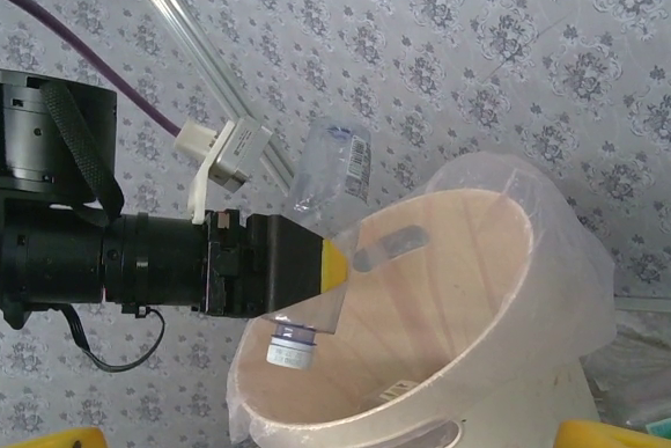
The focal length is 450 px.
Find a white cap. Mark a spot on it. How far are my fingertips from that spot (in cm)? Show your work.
Where the fingertips would meet: pixel (331, 446), depth ~ 9.3 cm
White cap: pixel (290, 354), depth ~ 31.1 cm
Ahead = object depth - fingertip depth = 31.1 - 9.3 = 21.8 cm
Right of the fingertips ~ -2.6 cm
Down from the fingertips ~ 1.9 cm
Straight-line distance = sqrt(ahead**2 + right**2 + down**2) = sqrt(21.8**2 + (-2.6)**2 + 1.9**2) = 22.0 cm
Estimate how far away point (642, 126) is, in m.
0.450
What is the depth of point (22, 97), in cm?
22.1
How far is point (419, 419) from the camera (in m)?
0.257
